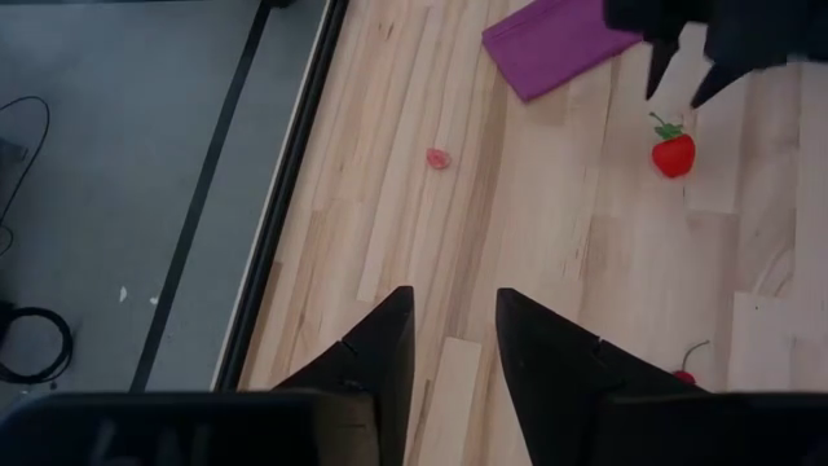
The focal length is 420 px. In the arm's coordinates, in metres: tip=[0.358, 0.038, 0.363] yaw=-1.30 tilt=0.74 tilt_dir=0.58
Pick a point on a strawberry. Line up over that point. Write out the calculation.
Strawberry: at (674, 150)
Going straight down, the gripper lands at: (519, 369)
Offset right in the image: about 0.175 m
Offset up in the image: about 0.211 m
Image right, in the arm's axes = (cos(yaw), sin(yaw)) = (cos(-1.30), sin(-1.30)) = (0.267, -0.964)
Image up, in the arm's axes = (-sin(yaw), cos(yaw)) = (0.964, 0.267)
Move = offset right * image right + offset up * image up = 0.175 * (0.267, -0.964) + 0.211 * (0.964, 0.267) = (0.250, -0.112) m
New position = tip + move = (0.358, 0.038) + (0.250, -0.112) = (0.608, -0.074) m
Length of the move = sqrt(0.250^2 + (-0.112)^2) = 0.274 m
Lined up before the move (within 0.02 m)? 0.274 >= 0.02, so no
